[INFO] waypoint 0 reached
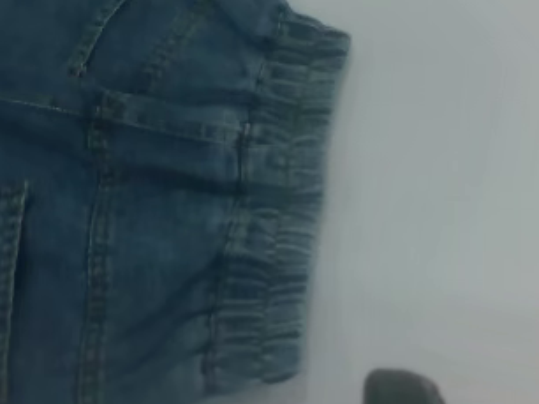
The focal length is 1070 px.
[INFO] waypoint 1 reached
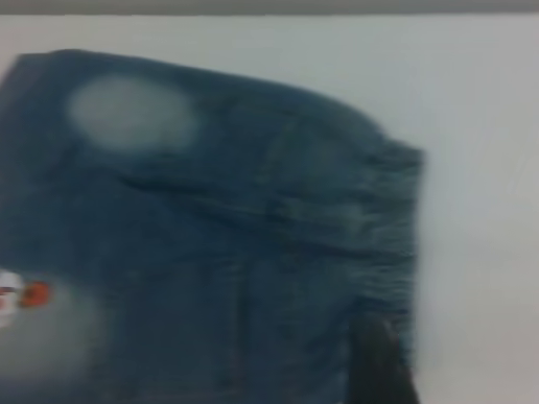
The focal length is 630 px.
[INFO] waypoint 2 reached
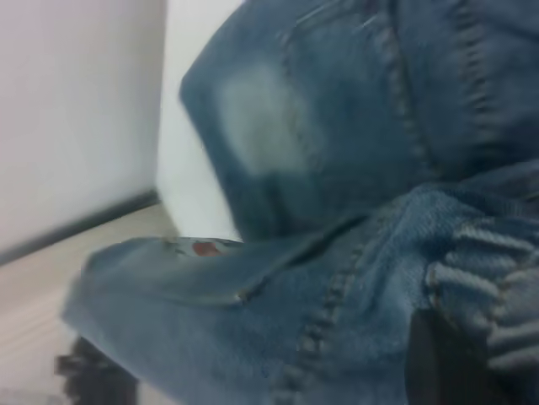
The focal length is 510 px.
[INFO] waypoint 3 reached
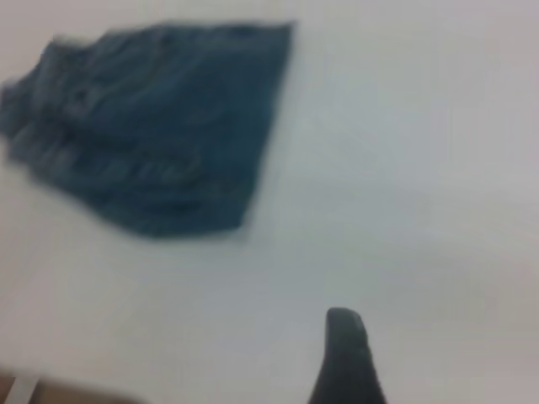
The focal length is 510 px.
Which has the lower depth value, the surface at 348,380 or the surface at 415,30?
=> surface at 348,380
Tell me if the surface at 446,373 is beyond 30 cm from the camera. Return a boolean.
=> true
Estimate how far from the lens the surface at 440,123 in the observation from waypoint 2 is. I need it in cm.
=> 24.6
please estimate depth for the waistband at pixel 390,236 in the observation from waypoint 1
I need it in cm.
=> 52.1
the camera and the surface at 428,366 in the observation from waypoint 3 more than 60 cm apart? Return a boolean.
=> false
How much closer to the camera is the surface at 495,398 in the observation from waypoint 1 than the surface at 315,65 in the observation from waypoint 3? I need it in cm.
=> 9.8
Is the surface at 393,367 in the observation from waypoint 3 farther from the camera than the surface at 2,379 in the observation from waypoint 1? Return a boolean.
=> false
